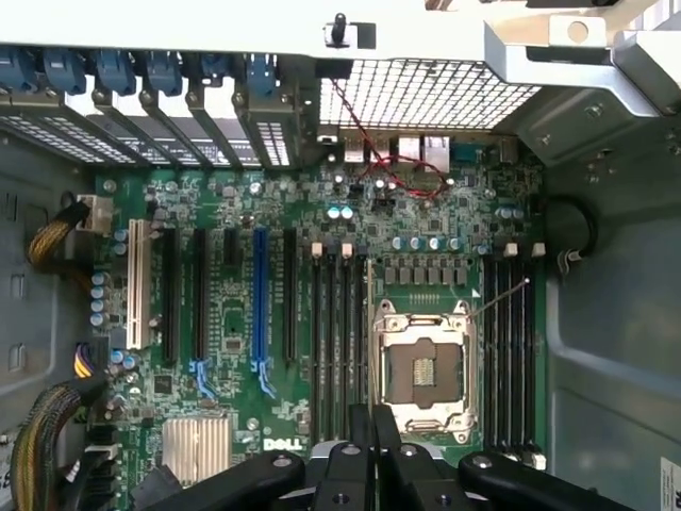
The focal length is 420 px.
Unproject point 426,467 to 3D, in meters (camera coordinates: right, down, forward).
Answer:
(0.019, 0.046, 0.093)

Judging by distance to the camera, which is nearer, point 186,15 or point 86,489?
point 186,15

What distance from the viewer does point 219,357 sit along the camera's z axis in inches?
11.50

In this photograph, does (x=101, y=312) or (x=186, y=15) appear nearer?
(x=186, y=15)

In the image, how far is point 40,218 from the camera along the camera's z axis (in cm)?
24.4

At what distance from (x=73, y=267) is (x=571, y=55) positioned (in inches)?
11.93

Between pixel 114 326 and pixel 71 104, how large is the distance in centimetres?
15.6

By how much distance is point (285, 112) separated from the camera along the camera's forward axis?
0.191 m

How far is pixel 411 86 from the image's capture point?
0.206 meters

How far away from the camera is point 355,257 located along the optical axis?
0.976 feet

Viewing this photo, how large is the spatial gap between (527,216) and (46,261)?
31.3cm

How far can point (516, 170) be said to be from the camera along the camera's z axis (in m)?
0.311

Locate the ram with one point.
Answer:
(369,318)

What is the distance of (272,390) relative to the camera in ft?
0.963

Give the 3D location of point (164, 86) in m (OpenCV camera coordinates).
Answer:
(-0.075, -0.075, 0.179)

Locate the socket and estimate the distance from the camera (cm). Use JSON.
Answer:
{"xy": [422, 367], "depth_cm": 29.9}

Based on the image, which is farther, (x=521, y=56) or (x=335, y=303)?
(x=335, y=303)

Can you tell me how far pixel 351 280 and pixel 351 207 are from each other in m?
0.053

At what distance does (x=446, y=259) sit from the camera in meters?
0.304
